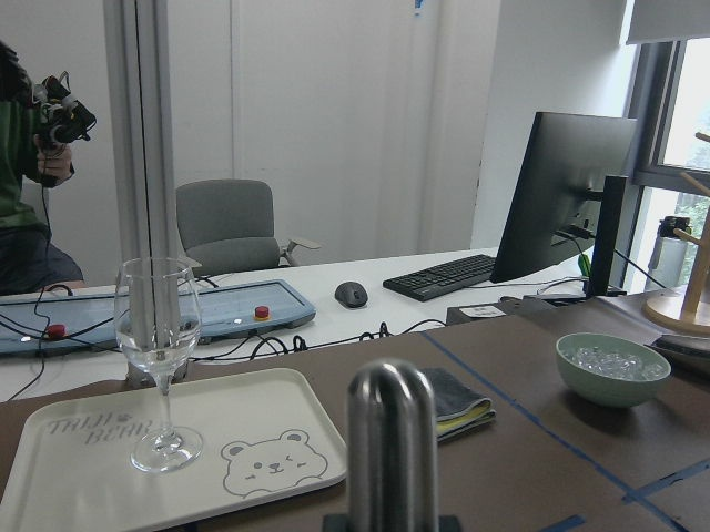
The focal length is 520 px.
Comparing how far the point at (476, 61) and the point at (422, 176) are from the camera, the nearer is the point at (476, 61).
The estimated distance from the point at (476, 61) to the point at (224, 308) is 68.9 inches.
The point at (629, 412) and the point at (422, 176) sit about 83.8 inches from each other.
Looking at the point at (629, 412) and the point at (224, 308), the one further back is the point at (224, 308).
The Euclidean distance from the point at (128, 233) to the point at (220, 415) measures 9.1 inches.
